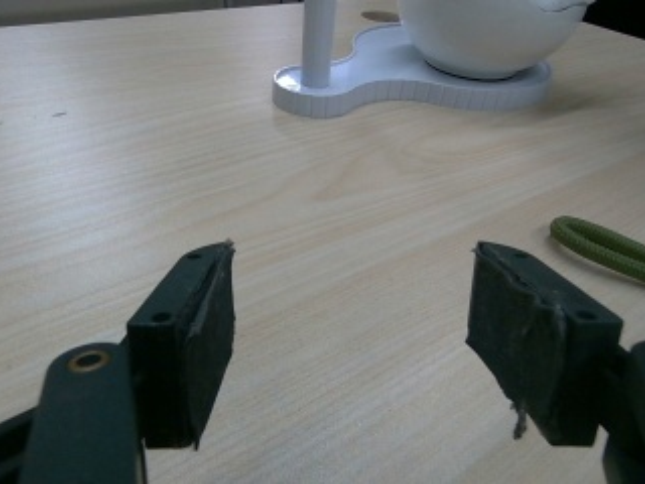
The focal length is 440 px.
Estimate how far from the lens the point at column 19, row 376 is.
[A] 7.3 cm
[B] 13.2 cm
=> B
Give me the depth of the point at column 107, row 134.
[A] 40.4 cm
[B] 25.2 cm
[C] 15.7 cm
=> B
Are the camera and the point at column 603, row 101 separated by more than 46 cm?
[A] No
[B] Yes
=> A
